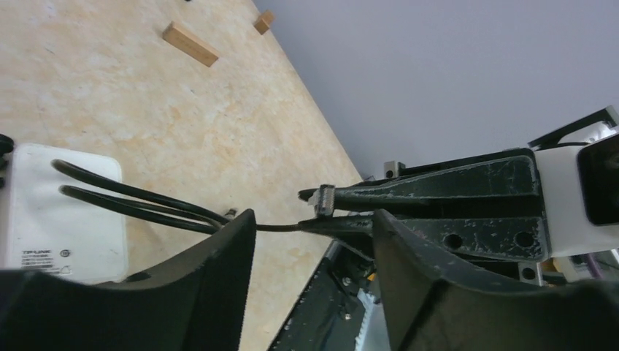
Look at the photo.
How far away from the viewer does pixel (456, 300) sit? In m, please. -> 0.060 metres
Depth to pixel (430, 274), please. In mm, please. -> 74 millimetres
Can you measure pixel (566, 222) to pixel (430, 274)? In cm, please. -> 13.0 centimetres
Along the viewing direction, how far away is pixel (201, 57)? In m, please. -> 0.459 metres
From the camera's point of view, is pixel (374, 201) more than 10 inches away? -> No
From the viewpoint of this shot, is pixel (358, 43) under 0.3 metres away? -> No
